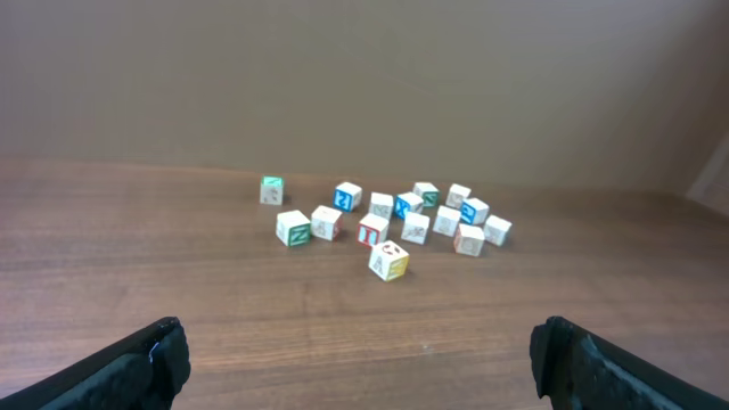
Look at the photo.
the soccer-ball cube at (388, 256) left-right relation to gripper: right
distance from fingertips to the blue-marked cube at (347, 193): 0.435 meters
lateral correction for the green-marked cube at (271, 182): 0.129 meters to the left
